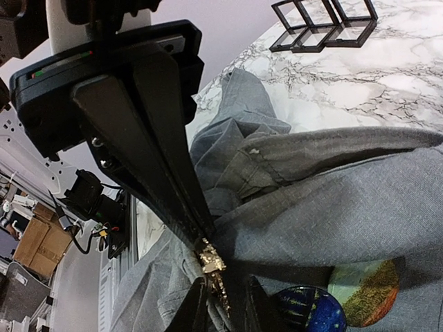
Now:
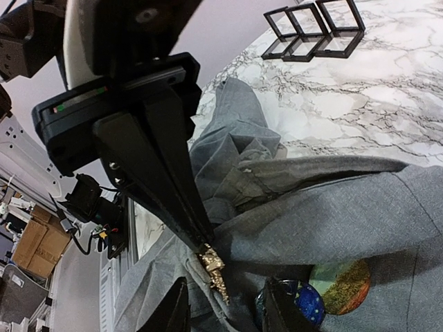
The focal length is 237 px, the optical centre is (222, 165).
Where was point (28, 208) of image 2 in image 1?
[32, 206]
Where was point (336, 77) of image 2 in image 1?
[349, 67]
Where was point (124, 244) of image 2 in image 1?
[124, 244]
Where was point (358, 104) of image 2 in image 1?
[374, 93]
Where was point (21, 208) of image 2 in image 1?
[25, 206]
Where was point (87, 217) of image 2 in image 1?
[87, 215]
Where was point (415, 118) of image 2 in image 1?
[437, 107]
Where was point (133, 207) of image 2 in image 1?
[135, 205]
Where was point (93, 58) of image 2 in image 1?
moved
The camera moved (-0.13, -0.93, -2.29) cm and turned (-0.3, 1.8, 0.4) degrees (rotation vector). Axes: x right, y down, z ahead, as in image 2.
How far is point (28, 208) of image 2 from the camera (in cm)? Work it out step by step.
Same point in image 1: (32, 206)
Lens distortion: too large to triangulate
Depth by eye ≈ 96.1 cm
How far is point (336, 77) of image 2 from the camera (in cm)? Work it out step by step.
Same point in image 1: (349, 67)
Lens distortion: too large to triangulate
Depth by eye ≈ 28.8 cm
